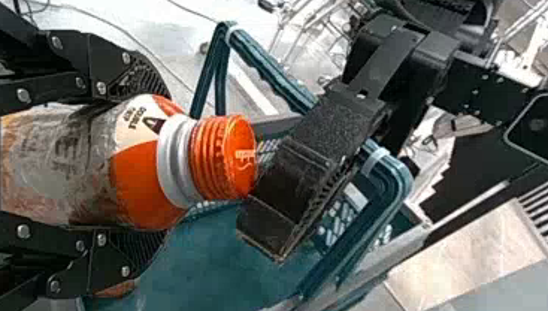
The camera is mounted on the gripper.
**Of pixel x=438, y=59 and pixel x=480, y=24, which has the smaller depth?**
pixel x=438, y=59

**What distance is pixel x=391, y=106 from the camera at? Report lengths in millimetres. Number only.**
190

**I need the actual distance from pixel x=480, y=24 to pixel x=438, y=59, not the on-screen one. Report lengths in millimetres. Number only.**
104

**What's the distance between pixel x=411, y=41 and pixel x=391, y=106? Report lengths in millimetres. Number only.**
38

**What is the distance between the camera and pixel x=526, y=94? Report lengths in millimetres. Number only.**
202

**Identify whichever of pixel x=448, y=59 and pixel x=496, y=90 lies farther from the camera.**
pixel x=496, y=90

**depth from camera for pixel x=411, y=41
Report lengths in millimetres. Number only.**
167

